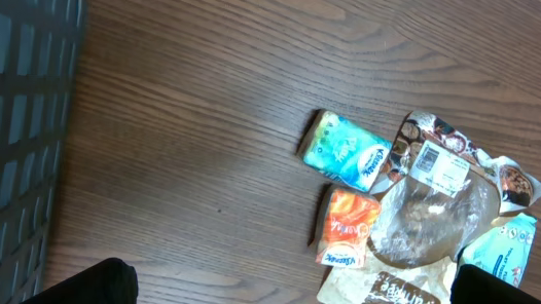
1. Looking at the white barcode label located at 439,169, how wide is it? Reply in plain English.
I'd put it at 5.0cm.
